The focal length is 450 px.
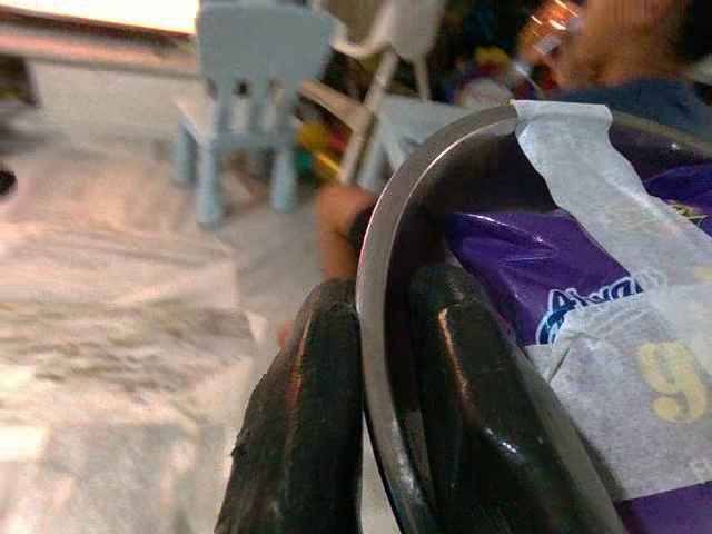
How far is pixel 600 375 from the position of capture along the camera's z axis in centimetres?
8.7

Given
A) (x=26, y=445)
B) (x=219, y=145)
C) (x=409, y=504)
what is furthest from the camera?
(x=219, y=145)

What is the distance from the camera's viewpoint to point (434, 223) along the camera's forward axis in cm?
12.0

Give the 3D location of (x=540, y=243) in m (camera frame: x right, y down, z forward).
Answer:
(0.044, -0.004, 0.107)

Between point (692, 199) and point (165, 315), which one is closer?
point (692, 199)

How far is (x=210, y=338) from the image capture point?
1.049m

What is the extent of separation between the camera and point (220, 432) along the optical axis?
0.889 metres

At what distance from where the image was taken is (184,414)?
0.904 m

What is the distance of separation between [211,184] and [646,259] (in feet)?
4.287

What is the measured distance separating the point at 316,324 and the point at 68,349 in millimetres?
1096

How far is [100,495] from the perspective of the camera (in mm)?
777

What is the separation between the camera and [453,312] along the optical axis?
0.070m

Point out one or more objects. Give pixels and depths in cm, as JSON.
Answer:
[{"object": "purple snack packet", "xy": [524, 289], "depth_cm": 10.2}, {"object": "steel bowl", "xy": [384, 278], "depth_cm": 8.8}]

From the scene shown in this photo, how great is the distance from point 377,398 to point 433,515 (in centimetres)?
1.8

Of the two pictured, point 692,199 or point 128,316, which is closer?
point 692,199

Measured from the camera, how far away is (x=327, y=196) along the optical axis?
927mm

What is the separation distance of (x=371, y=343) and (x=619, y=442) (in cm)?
5.0

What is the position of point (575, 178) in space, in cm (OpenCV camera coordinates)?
(6.0, -2.3, 12.2)
